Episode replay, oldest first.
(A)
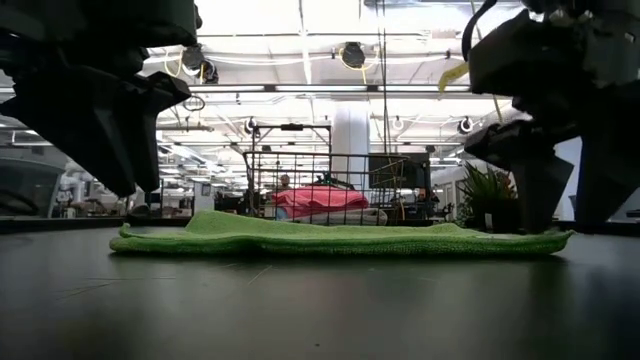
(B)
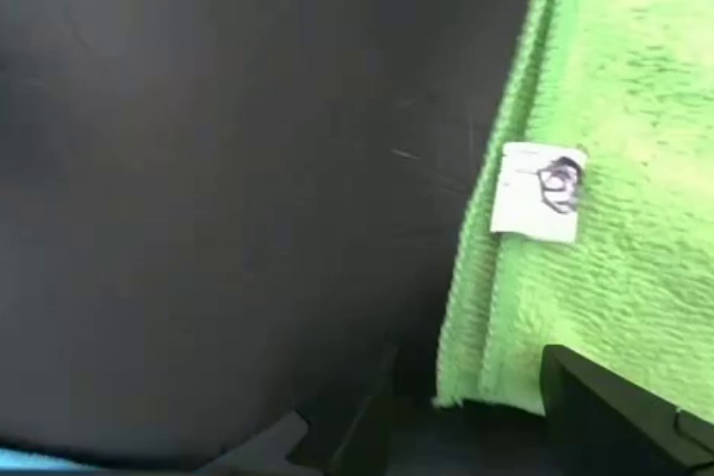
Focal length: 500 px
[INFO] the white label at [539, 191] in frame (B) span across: 0.8 in.
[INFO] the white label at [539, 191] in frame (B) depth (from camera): 4.7 in.
